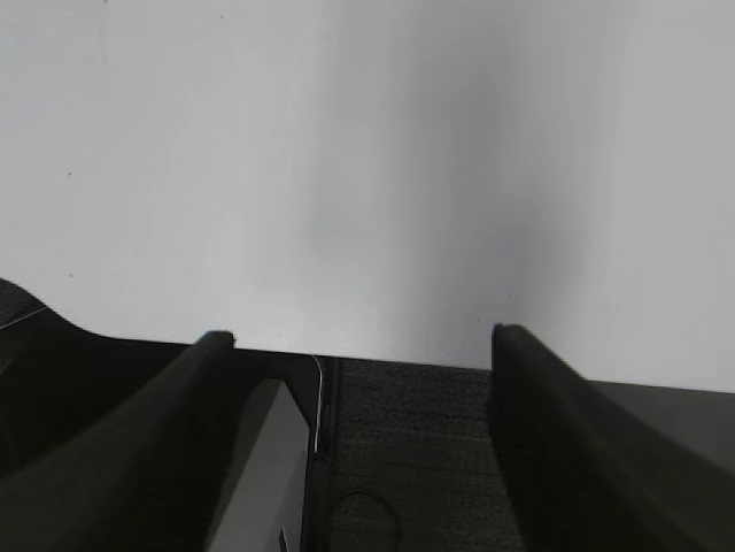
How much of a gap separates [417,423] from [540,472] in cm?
95.3

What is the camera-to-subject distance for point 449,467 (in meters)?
1.020

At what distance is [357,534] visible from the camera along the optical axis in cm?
104.5

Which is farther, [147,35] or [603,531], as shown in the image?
[147,35]

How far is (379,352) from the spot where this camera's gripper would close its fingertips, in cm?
13.9

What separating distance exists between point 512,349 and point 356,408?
0.934 meters

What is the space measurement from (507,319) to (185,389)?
189 millimetres

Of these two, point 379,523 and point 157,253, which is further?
point 379,523

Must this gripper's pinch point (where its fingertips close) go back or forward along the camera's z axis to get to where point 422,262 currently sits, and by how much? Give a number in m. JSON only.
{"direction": "forward", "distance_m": 0.133}

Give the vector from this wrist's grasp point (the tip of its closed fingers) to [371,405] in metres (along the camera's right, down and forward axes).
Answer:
(0.004, 0.241, 0.881)

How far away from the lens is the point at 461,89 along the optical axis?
0.807 feet

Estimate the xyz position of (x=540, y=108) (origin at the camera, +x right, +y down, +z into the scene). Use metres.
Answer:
(0.074, -0.064, 0.247)

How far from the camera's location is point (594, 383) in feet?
0.854

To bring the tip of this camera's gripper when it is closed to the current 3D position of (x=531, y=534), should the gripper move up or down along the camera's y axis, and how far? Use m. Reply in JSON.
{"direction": "down", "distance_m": 0.023}

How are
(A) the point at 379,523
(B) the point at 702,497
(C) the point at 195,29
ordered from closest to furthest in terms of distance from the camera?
1. (B) the point at 702,497
2. (C) the point at 195,29
3. (A) the point at 379,523

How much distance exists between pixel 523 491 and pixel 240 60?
0.687 ft

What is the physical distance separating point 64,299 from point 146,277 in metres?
0.038

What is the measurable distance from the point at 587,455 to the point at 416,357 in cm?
18.6

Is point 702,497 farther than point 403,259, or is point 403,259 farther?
point 403,259

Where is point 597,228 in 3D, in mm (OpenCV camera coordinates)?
(101, -12, 252)

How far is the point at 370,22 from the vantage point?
24.4cm

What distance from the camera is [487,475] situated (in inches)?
40.31

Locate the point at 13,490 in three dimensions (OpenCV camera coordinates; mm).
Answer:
(-42, 28, 66)

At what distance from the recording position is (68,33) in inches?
9.65

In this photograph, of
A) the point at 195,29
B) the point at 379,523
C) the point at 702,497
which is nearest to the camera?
the point at 702,497

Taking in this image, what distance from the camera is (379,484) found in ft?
3.367

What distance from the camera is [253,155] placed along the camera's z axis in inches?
9.82
